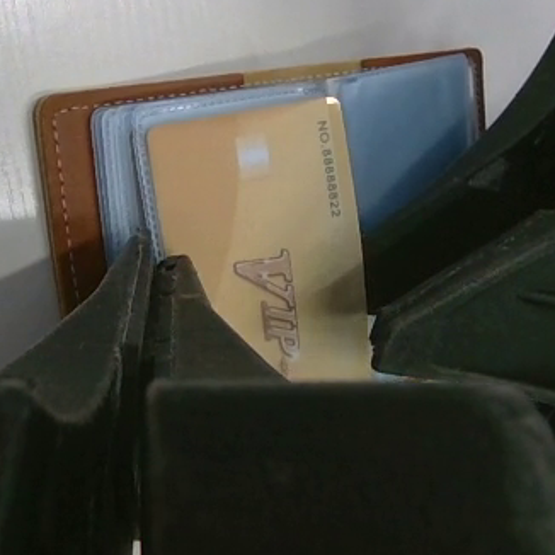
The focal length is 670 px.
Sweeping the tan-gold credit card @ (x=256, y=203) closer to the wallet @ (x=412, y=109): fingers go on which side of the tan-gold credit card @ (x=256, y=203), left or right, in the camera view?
left
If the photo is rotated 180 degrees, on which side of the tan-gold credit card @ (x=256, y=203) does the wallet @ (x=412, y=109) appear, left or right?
left
